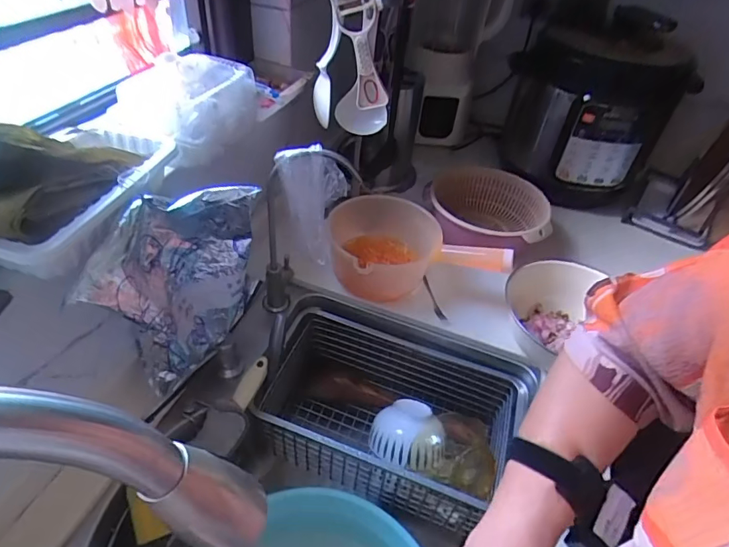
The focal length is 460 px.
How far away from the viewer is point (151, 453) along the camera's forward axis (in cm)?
22.3

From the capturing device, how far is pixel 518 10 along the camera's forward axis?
1071 mm

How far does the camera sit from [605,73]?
0.879 meters

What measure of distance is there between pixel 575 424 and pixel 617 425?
1.29 inches

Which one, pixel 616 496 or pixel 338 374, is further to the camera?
pixel 338 374

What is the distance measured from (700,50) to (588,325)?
2.513 ft

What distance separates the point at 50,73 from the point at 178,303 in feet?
1.487

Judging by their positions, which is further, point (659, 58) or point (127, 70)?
point (659, 58)

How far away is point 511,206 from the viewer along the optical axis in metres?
0.959

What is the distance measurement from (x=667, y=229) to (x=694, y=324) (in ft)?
2.473

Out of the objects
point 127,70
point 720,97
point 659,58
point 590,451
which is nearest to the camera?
point 590,451

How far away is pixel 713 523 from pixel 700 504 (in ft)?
0.038

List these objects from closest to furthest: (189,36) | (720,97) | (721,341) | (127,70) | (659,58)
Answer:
1. (721,341)
2. (127,70)
3. (189,36)
4. (659,58)
5. (720,97)

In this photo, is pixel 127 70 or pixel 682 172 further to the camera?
pixel 682 172

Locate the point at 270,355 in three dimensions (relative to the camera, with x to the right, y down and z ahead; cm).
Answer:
(-13.9, 11.9, 66.8)

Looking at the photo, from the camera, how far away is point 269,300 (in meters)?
0.781

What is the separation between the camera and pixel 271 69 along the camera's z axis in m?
0.777

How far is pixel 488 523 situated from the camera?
1.278 feet

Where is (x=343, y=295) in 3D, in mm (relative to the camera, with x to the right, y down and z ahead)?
(-37, 37, 780)

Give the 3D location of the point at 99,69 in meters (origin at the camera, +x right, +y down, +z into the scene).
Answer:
(-0.393, -0.301, 0.650)

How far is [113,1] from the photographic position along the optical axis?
52.8cm

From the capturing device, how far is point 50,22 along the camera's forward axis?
44.8 centimetres

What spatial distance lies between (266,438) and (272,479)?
3.05 inches
